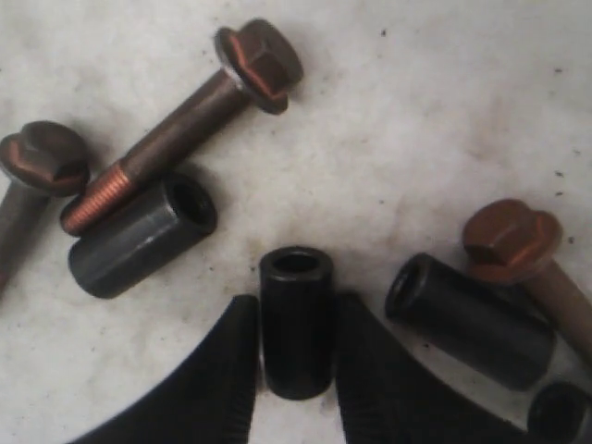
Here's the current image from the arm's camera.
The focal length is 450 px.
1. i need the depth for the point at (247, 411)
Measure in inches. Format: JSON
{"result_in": 3.9}
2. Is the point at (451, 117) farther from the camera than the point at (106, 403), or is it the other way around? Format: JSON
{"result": "point at (106, 403)"}
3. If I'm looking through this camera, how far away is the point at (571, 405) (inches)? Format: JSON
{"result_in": 4.2}
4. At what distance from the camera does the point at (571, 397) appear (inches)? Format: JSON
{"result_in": 4.2}
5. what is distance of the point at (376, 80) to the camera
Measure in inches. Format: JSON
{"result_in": 3.9}
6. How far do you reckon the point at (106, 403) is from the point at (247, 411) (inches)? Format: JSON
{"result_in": 2.7}
